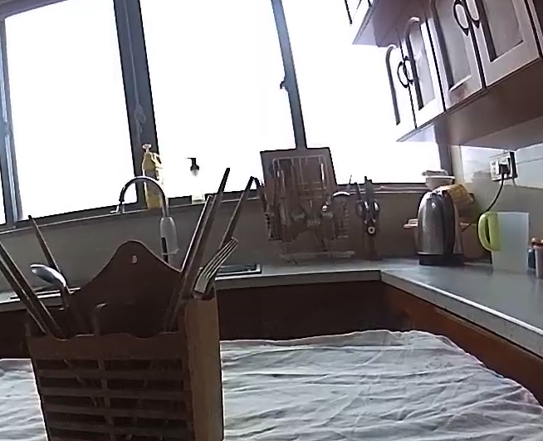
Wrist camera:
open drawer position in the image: Not visible.
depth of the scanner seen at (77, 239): Not visible.
depth reading for the spot at pixel (137, 93): 2.53 m.
dist the spot at pixel (317, 177) to the spot at pixel (512, 282): 1.26 m.
